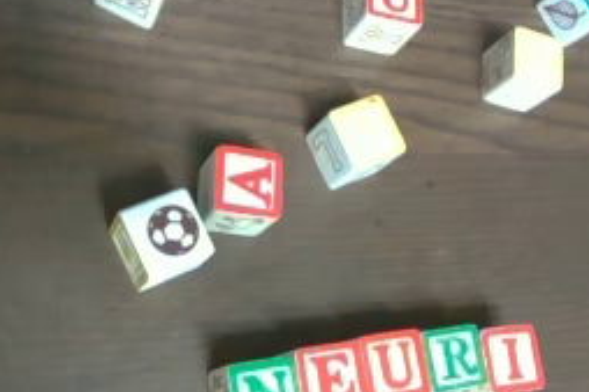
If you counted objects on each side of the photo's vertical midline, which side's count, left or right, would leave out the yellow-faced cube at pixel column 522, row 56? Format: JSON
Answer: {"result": "left"}
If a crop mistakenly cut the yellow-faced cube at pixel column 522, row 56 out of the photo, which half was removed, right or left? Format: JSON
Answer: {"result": "right"}
